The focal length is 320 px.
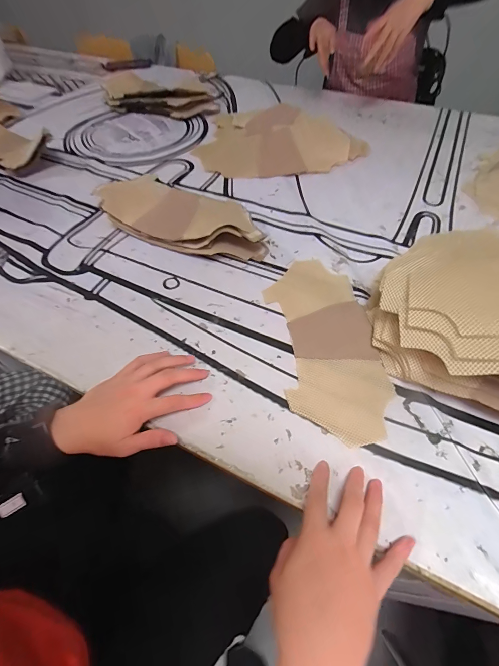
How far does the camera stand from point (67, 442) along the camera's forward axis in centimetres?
37.9

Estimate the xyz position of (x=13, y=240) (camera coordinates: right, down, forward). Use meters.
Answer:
(-0.481, -0.189, 0.657)

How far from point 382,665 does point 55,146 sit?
1623mm

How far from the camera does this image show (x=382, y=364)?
452 millimetres

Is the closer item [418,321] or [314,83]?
[418,321]

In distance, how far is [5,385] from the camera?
0.767 m

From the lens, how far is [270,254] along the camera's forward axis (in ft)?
1.980

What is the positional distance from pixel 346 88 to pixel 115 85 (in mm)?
895

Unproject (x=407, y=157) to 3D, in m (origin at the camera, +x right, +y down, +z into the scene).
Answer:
(0.391, -0.432, 0.797)

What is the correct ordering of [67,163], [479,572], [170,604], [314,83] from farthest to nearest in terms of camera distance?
[314,83] > [67,163] > [170,604] > [479,572]

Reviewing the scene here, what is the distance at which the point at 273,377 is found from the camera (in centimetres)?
45.0

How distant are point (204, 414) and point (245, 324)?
6.23 inches

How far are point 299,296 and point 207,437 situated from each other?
264mm

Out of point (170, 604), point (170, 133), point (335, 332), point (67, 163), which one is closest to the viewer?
point (335, 332)

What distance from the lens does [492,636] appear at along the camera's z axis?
530mm

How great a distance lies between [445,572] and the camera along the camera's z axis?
0.318 meters

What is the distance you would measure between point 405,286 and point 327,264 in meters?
0.196

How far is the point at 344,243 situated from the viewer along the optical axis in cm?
60.6

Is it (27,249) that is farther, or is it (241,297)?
(27,249)

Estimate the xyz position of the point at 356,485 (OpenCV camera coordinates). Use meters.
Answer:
(0.118, 0.168, 0.356)

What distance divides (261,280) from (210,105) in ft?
2.774

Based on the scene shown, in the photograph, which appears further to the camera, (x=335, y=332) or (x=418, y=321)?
(x=335, y=332)

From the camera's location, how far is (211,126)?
38.38 inches
